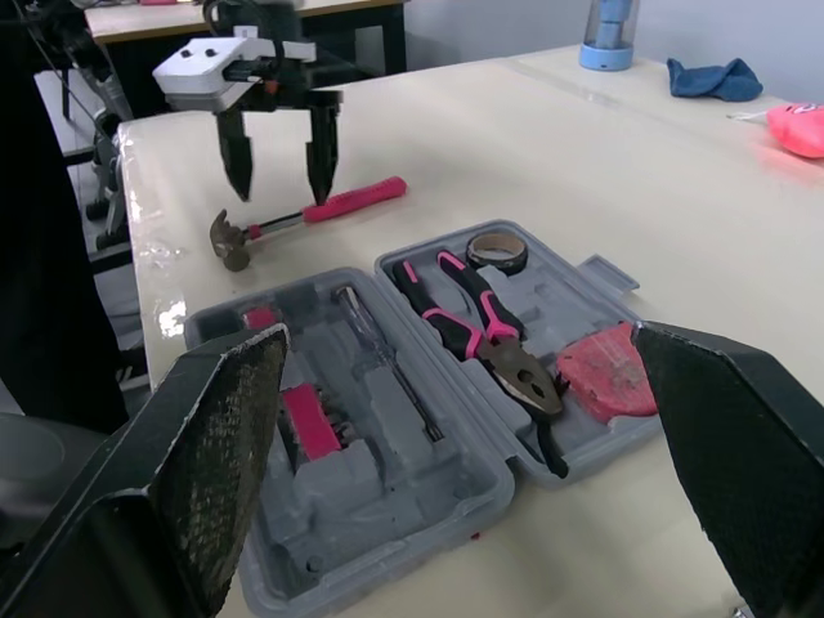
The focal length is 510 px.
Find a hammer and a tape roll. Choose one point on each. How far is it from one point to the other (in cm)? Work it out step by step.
Hammer: pixel (227, 237), depth ≈ 39.1 cm
Tape roll: pixel (498, 250), depth ≈ 36.3 cm
Gap across the image ≈ 20.6 cm
Depth gap = 39.1 - 36.3 = 2.8 cm
Total distance = √(gap across the image² + depth gap²) = √(20.6² + 2.8²) = 20.8 cm
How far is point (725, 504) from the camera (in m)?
0.072
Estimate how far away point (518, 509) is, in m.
0.228
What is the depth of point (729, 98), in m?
0.606
